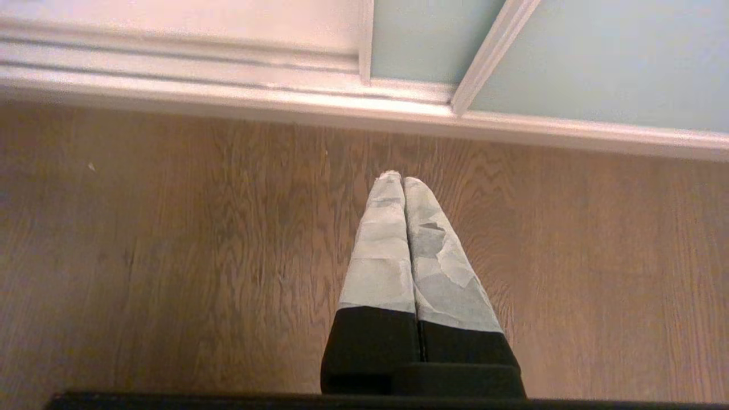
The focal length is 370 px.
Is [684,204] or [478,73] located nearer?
[478,73]

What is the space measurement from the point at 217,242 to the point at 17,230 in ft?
1.061

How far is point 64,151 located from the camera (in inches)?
24.15

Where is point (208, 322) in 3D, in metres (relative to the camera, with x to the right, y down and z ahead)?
(-0.248, 0.181, 0.577)

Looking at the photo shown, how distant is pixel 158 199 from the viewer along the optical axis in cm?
60.5

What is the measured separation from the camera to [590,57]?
0.427 meters

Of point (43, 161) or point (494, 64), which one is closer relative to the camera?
point (494, 64)

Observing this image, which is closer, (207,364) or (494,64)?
(494,64)

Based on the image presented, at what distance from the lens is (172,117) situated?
2.062ft

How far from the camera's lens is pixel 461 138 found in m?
0.644

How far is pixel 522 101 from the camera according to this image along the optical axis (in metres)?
0.537

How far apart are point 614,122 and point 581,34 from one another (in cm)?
26.0

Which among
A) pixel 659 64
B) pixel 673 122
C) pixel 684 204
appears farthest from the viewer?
pixel 684 204

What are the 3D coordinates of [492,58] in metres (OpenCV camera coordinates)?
(0.154, -0.179, 0.439)

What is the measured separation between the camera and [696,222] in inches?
25.38

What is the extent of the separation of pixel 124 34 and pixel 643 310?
3.177 ft

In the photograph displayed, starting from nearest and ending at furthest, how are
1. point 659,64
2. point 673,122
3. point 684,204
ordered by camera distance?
1. point 659,64
2. point 673,122
3. point 684,204

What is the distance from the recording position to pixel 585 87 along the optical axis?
0.489m

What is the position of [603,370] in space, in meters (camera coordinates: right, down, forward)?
(0.394, 0.270, 0.598)

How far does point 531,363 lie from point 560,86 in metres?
0.429

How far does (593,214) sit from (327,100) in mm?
500

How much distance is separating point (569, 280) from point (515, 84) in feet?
1.140

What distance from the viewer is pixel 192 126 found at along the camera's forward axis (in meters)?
0.627
